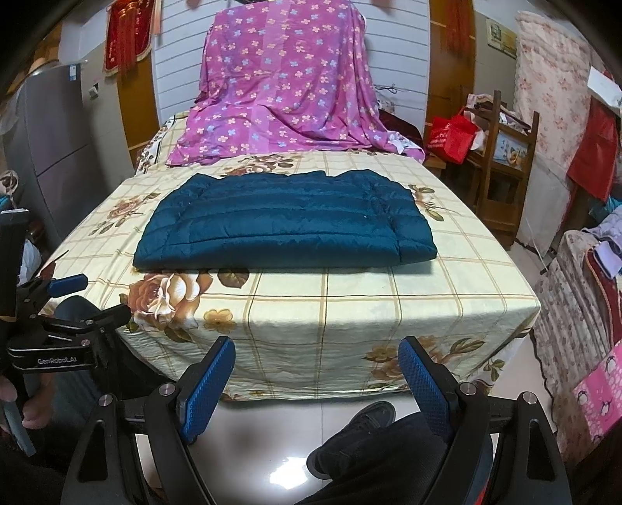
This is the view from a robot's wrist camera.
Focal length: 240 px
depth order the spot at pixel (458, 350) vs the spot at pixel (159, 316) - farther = The spot at pixel (458, 350).
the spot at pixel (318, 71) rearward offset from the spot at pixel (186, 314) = 59.9 centimetres.
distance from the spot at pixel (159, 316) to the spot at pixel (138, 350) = 16.0 centimetres.
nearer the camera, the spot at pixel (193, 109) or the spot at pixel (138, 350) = The spot at pixel (138, 350).
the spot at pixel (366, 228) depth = 36.1 centimetres.
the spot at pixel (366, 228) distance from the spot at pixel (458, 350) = 31.0 centimetres.
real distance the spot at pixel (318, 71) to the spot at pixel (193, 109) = 72.9 centimetres.
